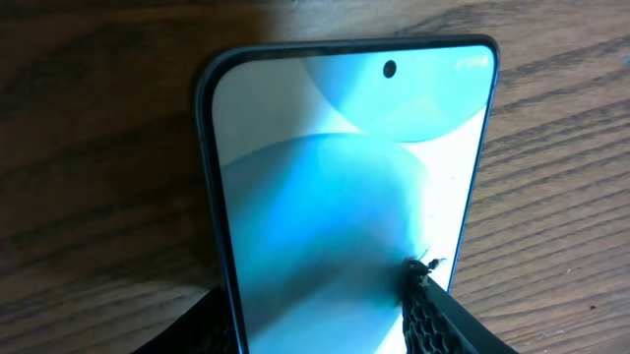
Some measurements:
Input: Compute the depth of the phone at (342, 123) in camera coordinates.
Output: 7.3 centimeters
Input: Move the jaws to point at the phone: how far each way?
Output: right: 0.7 centimeters and up: 5.1 centimeters
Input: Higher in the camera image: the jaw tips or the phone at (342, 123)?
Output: the phone at (342, 123)
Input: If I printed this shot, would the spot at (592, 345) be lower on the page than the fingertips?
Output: yes
